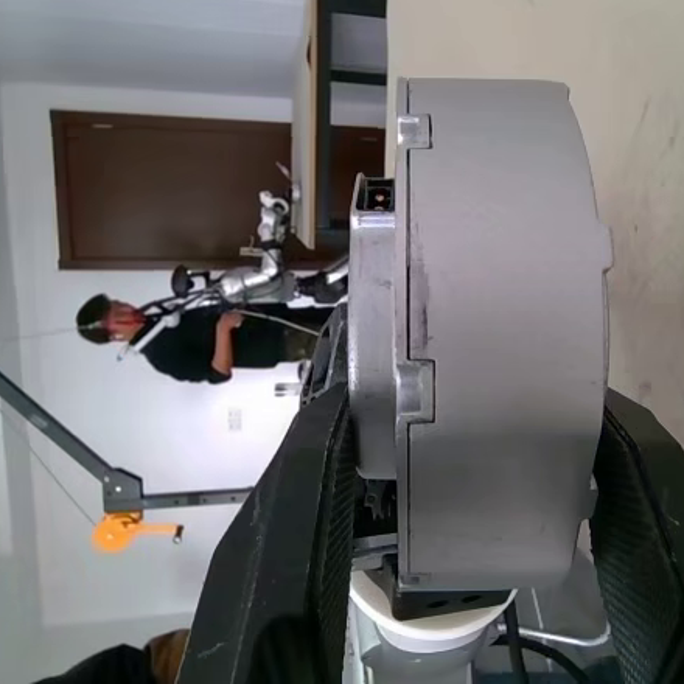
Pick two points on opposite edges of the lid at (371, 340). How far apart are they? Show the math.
Actual size ≈ 4.8 cm
Opposite edges: (370, 177), (373, 479)
Size in the image = sqrt((373 - 370)^2 + (479 - 177)^2) = 302 px
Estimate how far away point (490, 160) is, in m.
0.082
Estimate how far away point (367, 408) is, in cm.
8.4
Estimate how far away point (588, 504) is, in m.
0.078
